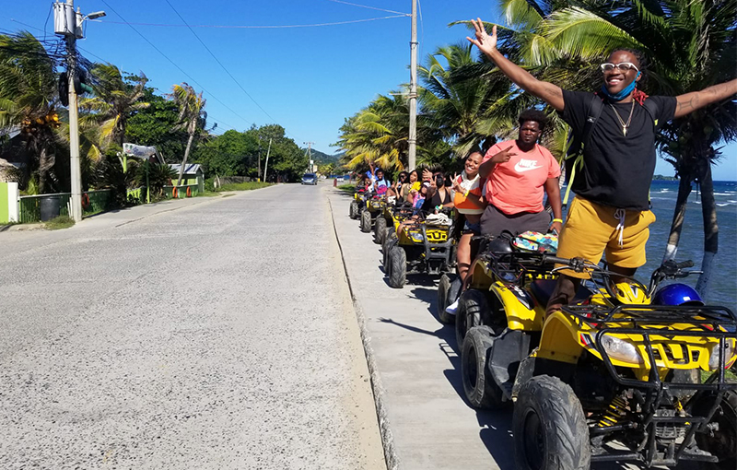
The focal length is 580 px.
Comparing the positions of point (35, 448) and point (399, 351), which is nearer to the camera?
point (35, 448)

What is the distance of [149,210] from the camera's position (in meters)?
24.3

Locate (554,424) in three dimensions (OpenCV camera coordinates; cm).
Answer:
(86, 87, 269)

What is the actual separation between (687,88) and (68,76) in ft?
56.8

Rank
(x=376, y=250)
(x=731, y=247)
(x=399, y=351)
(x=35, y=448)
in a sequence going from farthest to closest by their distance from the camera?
(x=731, y=247), (x=376, y=250), (x=399, y=351), (x=35, y=448)

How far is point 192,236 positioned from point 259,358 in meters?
10.4

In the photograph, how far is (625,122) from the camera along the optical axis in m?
3.15

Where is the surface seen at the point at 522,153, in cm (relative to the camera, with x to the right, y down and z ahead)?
(137, -73, 520)

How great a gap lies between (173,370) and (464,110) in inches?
618

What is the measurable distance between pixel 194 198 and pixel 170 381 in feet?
105

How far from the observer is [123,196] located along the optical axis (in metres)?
25.6

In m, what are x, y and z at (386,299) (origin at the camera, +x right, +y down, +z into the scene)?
(0.24, 0.85, 7.67)

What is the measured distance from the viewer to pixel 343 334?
251 inches

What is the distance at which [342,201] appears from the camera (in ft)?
115

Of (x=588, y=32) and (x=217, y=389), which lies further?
(x=588, y=32)

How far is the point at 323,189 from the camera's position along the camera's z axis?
58.6m

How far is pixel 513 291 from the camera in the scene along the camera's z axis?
4.09 metres

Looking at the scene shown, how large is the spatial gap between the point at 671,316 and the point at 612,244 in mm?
678

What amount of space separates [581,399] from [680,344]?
2.38 ft

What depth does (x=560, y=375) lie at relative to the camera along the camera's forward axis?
131 inches

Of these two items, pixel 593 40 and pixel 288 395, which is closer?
pixel 288 395

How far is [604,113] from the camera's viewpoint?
318cm

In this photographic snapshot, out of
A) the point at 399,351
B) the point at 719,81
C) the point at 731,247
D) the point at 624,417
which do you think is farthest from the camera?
the point at 731,247
